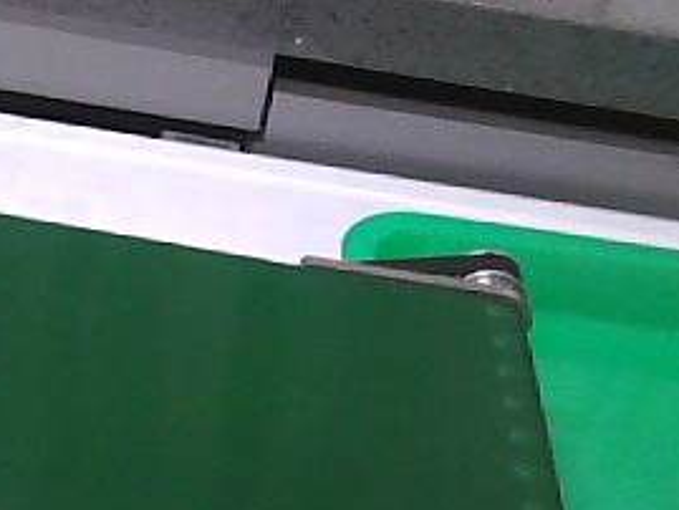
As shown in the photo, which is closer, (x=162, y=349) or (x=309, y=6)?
(x=162, y=349)

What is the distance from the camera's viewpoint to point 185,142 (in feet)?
2.003

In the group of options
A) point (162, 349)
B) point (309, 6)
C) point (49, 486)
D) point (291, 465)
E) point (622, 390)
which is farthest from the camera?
point (309, 6)

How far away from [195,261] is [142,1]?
7.68 inches

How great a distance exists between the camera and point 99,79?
0.593 metres

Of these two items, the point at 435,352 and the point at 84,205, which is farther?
the point at 84,205

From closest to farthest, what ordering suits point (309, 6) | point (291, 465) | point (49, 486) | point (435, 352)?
point (49, 486), point (291, 465), point (435, 352), point (309, 6)

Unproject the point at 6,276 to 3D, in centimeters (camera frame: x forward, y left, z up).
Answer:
(38.6, 10.5, -0.6)

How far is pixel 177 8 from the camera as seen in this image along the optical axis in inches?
22.32

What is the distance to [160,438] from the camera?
0.344 m

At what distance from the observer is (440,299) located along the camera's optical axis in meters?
0.426

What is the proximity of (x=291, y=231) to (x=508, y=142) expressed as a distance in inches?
4.88

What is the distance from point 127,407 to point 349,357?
0.077m

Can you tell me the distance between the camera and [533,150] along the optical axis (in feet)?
2.053

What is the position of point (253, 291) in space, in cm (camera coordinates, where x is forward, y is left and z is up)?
(40.8, 2.8, -1.2)

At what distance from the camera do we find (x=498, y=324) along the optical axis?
1.380ft

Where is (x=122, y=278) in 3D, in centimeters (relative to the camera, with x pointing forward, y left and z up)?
(39.8, 7.0, -0.8)

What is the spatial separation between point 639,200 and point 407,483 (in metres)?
0.332

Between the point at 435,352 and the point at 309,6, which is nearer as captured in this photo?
the point at 435,352

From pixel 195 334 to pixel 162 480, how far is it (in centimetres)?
6.5

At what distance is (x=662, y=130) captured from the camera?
629 millimetres

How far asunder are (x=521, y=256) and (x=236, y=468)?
0.230 m

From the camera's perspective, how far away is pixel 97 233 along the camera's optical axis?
415 millimetres
